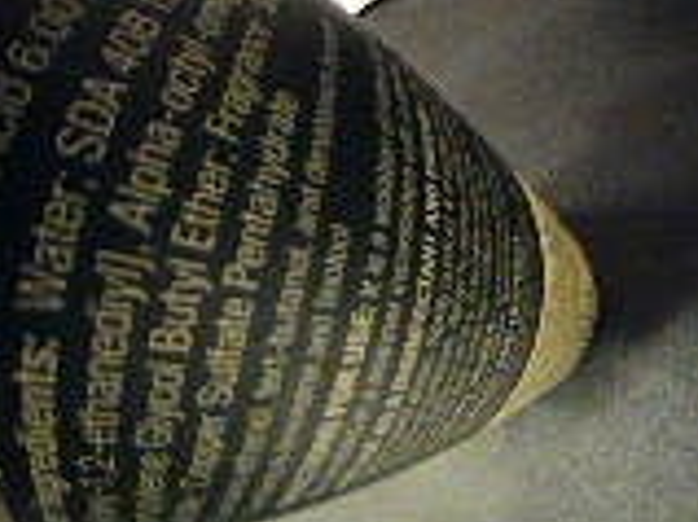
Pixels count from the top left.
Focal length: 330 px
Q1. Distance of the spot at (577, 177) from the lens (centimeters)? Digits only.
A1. 12.0

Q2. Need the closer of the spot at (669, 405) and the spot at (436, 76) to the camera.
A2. spot at (669, 405)

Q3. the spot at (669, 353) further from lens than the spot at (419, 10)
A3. No

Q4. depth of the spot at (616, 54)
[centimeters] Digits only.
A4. 10.7

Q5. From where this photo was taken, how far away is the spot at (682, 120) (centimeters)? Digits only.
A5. 8.2

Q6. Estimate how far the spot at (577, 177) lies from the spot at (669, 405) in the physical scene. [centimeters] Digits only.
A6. 10.2

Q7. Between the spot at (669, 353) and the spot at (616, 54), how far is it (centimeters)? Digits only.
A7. 14.0

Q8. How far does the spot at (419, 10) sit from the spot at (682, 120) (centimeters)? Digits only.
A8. 23.8

